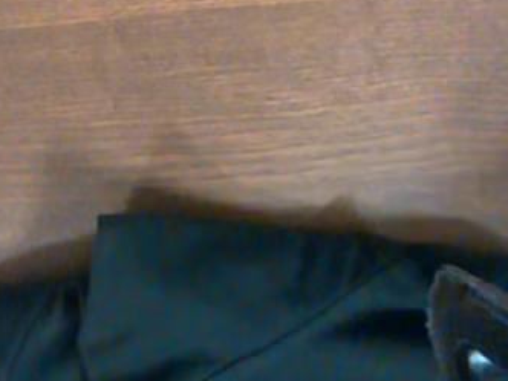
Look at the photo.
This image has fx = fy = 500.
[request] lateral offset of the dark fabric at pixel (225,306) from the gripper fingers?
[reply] Right 0.018 meters
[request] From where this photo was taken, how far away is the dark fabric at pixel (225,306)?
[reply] Approximately 0.254 meters
